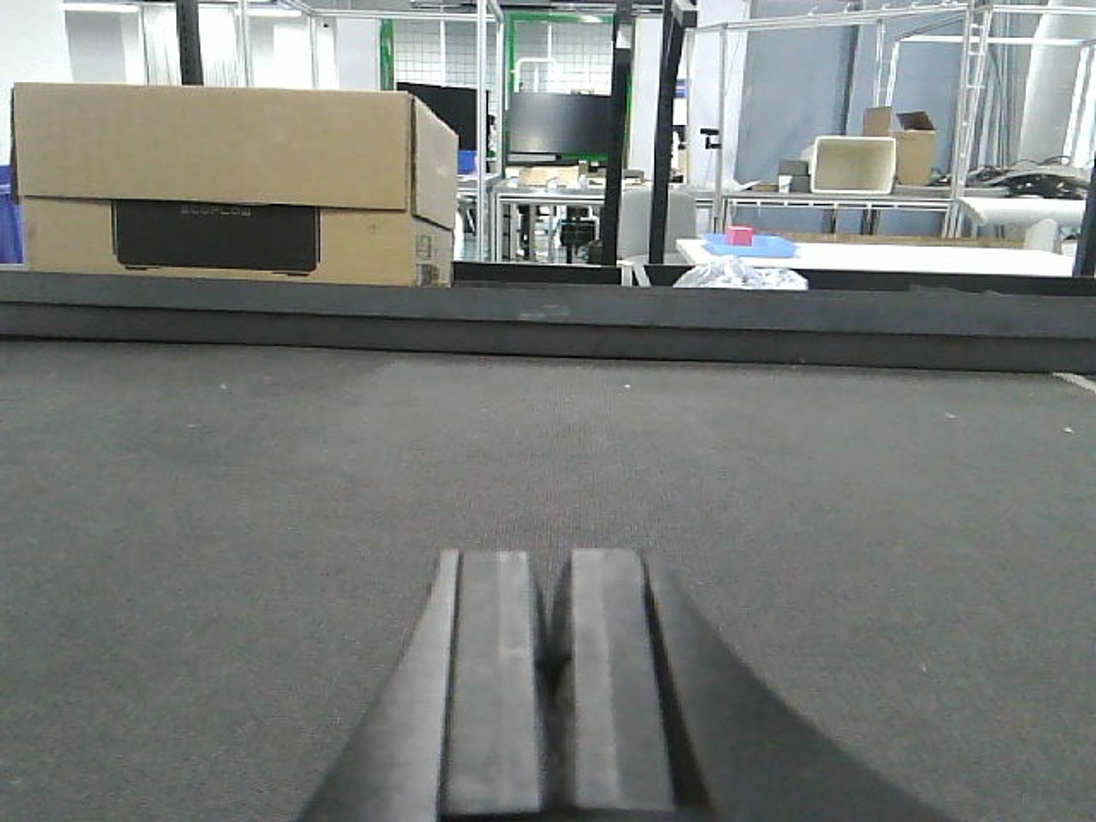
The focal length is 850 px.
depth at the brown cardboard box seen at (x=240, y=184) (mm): 967
